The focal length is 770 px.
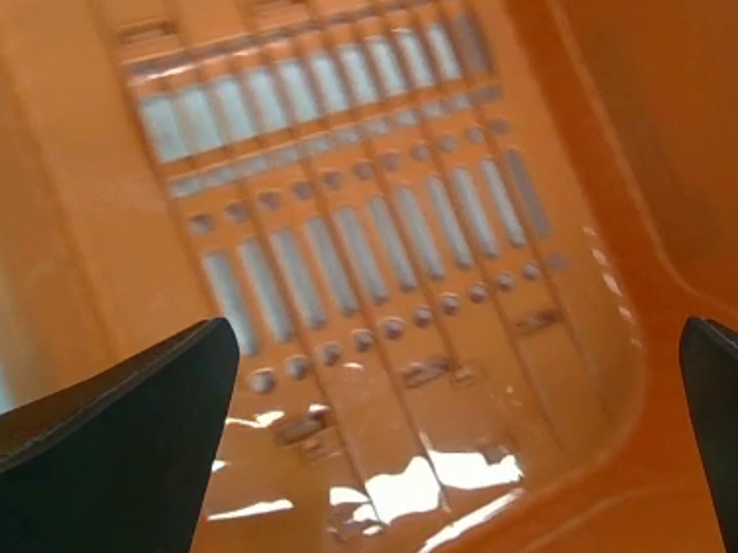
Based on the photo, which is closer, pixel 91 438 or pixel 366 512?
pixel 91 438

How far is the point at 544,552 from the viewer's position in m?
0.317

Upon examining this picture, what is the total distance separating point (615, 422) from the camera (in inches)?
15.07

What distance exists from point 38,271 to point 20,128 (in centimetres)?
10.0

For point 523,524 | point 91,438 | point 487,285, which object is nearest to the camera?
point 91,438

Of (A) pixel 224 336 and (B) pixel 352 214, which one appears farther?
(B) pixel 352 214

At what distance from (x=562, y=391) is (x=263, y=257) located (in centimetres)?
16.0

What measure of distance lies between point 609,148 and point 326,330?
0.165 m

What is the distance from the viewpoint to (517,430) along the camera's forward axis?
1.220 ft

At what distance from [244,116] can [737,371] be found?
0.293 m

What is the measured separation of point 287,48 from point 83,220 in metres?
0.124

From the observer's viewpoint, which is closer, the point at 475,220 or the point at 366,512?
the point at 366,512

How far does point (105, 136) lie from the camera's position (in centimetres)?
35.3

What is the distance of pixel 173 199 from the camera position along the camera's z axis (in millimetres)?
356

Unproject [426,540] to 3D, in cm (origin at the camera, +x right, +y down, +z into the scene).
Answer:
(2.7, 12.0, 35.4)

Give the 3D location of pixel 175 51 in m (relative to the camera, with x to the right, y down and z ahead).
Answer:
(-0.089, -0.104, 0.365)

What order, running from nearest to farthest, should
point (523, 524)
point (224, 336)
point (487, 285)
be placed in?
point (224, 336) → point (523, 524) → point (487, 285)

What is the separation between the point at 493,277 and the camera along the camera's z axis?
384mm

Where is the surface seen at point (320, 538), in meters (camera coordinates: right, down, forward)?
(-0.020, 0.114, 0.346)

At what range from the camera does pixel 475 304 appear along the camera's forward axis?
379mm

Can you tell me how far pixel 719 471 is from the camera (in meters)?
0.124

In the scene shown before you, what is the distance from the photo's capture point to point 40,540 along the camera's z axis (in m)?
0.089

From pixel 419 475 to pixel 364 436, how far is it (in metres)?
0.032
